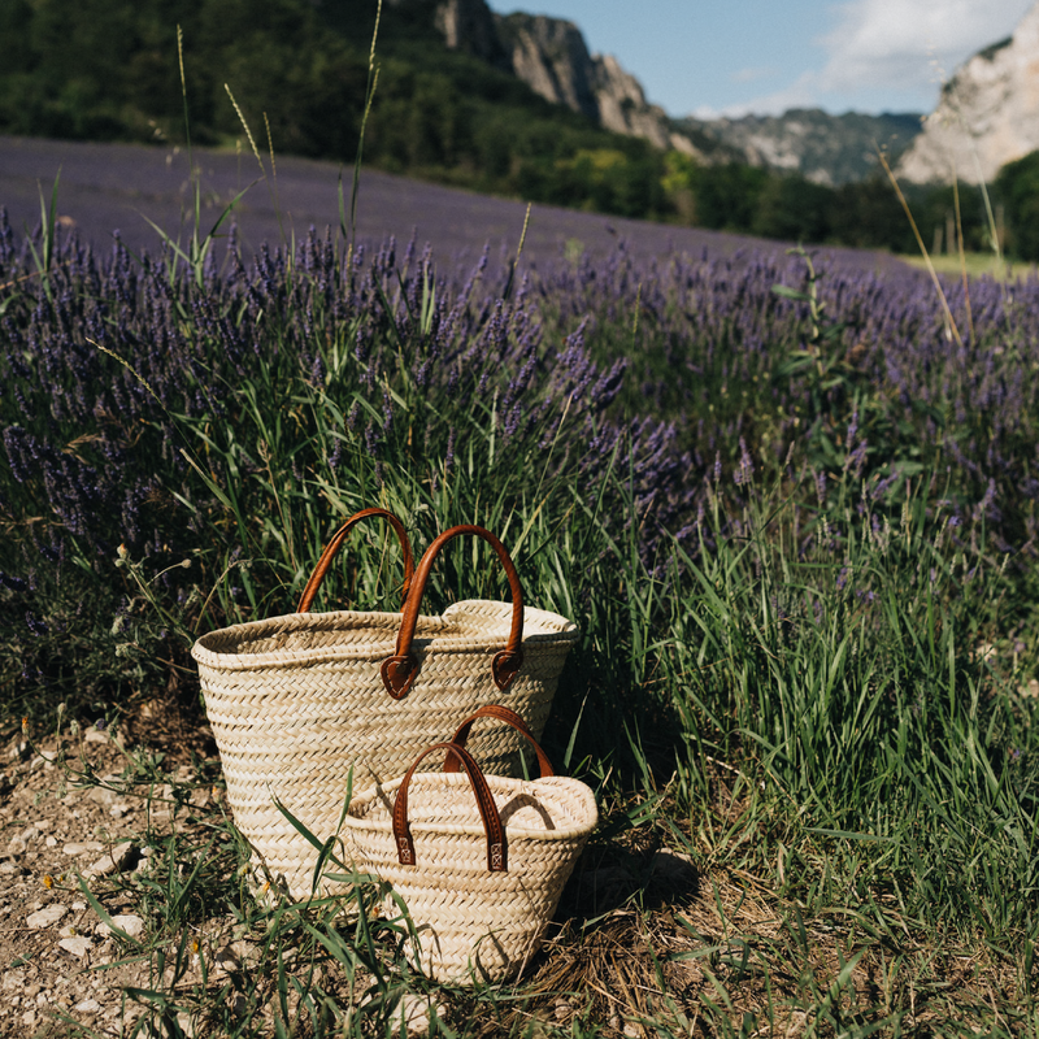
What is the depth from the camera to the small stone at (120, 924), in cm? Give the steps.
Edge pixels: (96, 926), (143, 929)
Real size across the line of sight ≈ 8.0 cm
Size in pixels = √((143 - 96)² + (929 - 926)²) = 47 px
Focal length ≈ 830 px
Depth = focal length · real size / size in pixels = 830 · 8.0 / 47 = 141.3 cm
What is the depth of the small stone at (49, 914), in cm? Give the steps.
Edge pixels: (27, 926), (67, 907)
Real size across the line of sight ≈ 7.7 cm
Size in pixels = √((67 - 27)² + (926 - 907)²) = 44 px
Depth = focal length · real size / size in pixels = 830 · 7.7 / 44 = 145.2 cm
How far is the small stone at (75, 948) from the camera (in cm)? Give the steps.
Edge pixels: (62, 937), (87, 953)
Real size across the line of sight ≈ 5.1 cm
Size in pixels = √((87 - 62)² + (953 - 937)²) = 30 px
Depth = focal length · real size / size in pixels = 830 · 5.1 / 30 = 141.1 cm
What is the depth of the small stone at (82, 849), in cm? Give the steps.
Edge pixels: (62, 850), (103, 846)
Real size across the line of sight ≈ 8.0 cm
Size in pixels = √((103 - 62)² + (850 - 846)²) = 41 px
Depth = focal length · real size / size in pixels = 830 · 8.0 / 41 = 162.0 cm
